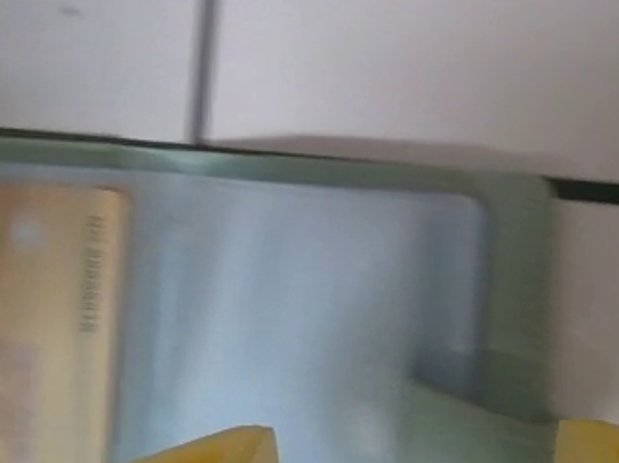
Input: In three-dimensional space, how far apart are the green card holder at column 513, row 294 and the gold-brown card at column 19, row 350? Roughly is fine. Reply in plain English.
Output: Going straight from the green card holder at column 513, row 294 to the gold-brown card at column 19, row 350 covers 120 mm.
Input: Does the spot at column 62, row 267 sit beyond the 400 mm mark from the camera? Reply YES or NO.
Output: NO
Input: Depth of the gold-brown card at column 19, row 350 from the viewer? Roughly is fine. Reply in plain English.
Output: The distance between the lens and the gold-brown card at column 19, row 350 is 186 mm.
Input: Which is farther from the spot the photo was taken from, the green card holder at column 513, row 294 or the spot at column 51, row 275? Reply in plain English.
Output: Of the green card holder at column 513, row 294 and the spot at column 51, row 275, the one farther from the camera is the spot at column 51, row 275.
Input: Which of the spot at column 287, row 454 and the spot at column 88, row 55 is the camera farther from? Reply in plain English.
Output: Between the spot at column 287, row 454 and the spot at column 88, row 55, the object deeper in the scene is the spot at column 88, row 55.
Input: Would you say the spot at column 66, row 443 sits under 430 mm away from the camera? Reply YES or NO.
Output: YES
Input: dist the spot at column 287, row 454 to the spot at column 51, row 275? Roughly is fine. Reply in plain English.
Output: The straight-line distance between the spot at column 287, row 454 and the spot at column 51, row 275 is 73 mm.
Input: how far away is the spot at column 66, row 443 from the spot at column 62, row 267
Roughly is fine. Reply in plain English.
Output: The direct distance between the spot at column 62, row 267 and the spot at column 66, row 443 works out to 40 mm.
